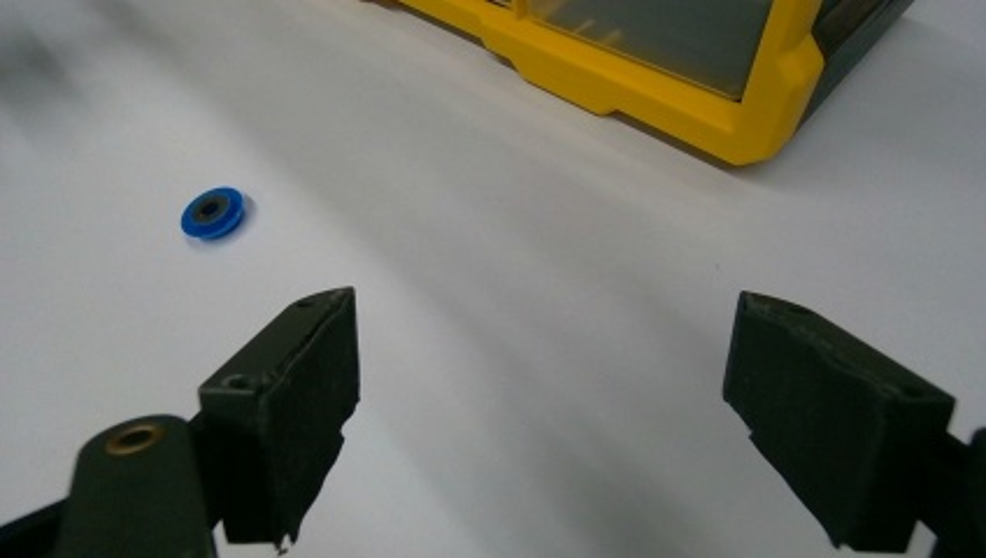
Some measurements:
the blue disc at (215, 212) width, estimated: 28 mm
